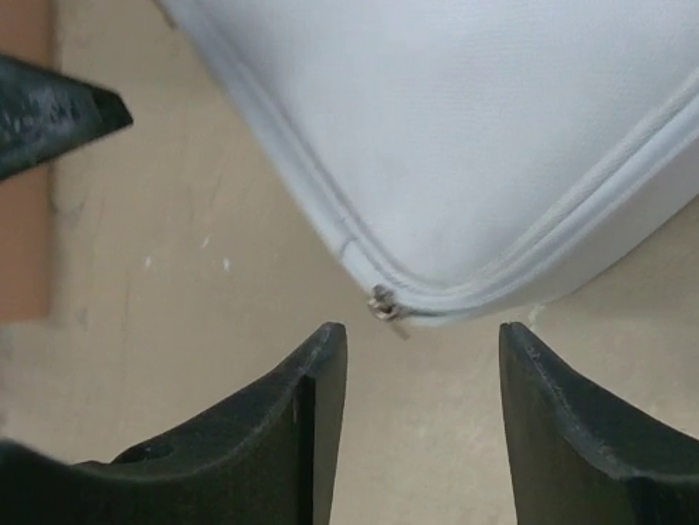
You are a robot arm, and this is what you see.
depth to the point at [273, 129]: 0.226 m
depth reading for the point at [681, 218]: 0.219 m
the point at [26, 49] depth estimate: 0.460 m
